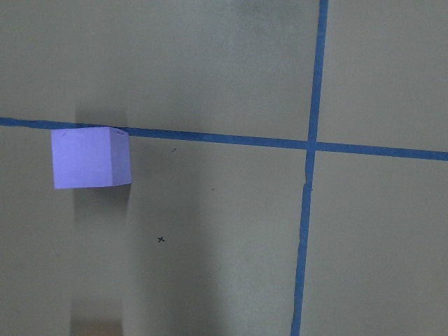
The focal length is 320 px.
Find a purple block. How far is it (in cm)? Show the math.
Pixel: (91, 155)
Edge pixels: (52, 159), (128, 155)
Span in pixels = √((128 - 52)² + (159 - 155)²) = 76 px
True span ≈ 7.8 cm
Depth = focal length · true span / span in pixels = 320 · 7.8 / 76 = 32.8 cm
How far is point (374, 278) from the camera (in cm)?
38.0
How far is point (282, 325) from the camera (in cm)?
38.3
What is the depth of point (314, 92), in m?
0.378
